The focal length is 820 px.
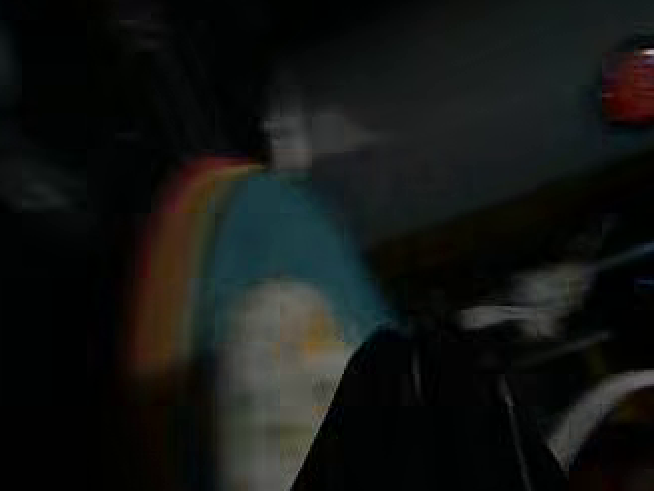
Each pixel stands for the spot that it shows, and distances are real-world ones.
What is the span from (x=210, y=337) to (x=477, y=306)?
52.6 cm

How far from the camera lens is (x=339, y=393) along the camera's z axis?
3.58 inches

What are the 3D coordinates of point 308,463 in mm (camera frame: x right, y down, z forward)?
(-2, 23, 85)

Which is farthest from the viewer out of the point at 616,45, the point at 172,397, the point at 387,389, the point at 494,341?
the point at 494,341

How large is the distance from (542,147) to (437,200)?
0.05m

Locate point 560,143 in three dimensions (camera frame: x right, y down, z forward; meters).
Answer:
(0.107, -0.047, 0.371)

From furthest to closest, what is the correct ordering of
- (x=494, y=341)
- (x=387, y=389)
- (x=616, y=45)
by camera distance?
1. (x=494, y=341)
2. (x=616, y=45)
3. (x=387, y=389)

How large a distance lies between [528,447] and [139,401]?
0.242ft

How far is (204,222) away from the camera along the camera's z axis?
160 mm

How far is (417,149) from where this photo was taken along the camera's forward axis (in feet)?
1.24

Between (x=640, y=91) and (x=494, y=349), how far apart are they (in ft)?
1.09

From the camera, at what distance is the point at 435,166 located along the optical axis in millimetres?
379

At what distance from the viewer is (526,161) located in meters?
0.38

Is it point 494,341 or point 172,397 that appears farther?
point 494,341

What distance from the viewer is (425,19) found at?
1.262 ft

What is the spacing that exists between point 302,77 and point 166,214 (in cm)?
25.0

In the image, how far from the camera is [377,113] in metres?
0.38

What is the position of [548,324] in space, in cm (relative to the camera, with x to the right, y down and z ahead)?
(17.2, 6.2, 63.1)

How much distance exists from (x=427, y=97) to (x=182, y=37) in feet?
0.41

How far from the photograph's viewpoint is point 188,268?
150 millimetres

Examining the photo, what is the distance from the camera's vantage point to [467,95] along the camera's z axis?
366mm

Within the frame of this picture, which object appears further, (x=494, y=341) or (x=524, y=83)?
(x=494, y=341)

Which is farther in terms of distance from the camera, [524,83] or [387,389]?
[524,83]
